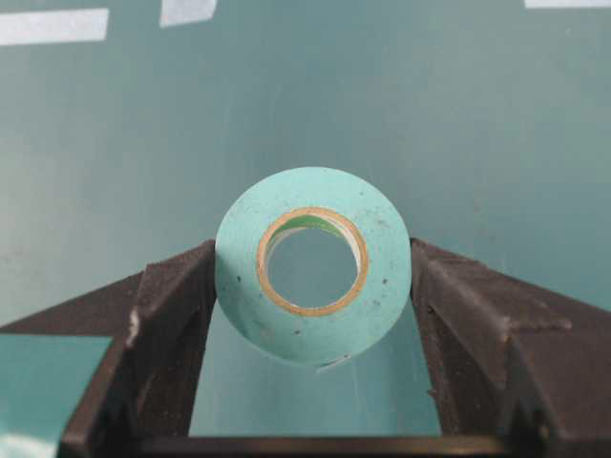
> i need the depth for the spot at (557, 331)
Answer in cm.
approximately 9.1 cm
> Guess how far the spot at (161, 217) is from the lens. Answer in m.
approximately 0.254 m
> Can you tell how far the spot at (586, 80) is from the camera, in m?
approximately 0.263 m
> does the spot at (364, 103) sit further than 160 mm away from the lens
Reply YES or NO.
YES
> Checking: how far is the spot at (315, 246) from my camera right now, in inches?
approximately 9.7 in
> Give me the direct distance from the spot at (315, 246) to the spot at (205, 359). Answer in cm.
approximately 6.0 cm
